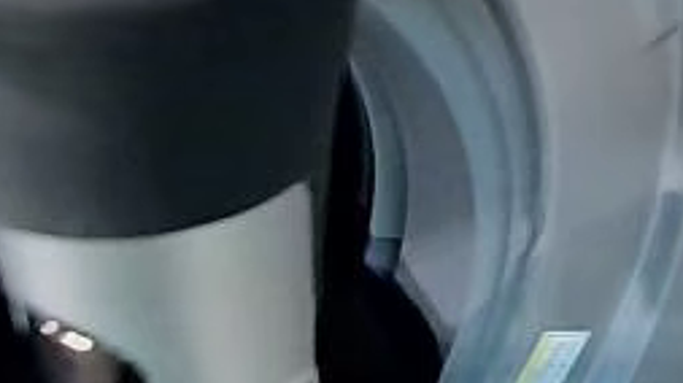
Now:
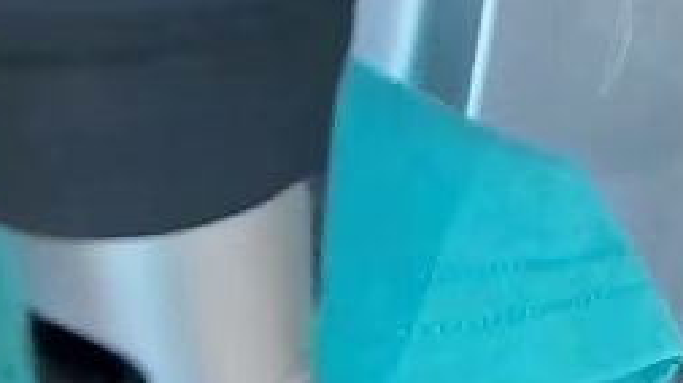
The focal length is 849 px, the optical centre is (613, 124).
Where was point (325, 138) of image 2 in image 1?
on the gripper
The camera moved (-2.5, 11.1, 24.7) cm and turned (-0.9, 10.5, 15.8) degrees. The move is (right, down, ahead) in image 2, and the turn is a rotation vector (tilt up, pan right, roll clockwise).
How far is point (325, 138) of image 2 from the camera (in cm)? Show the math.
Match in image 1: it moves with the camera, so can't triangulate
Estimated depth ≈ 6.2 cm
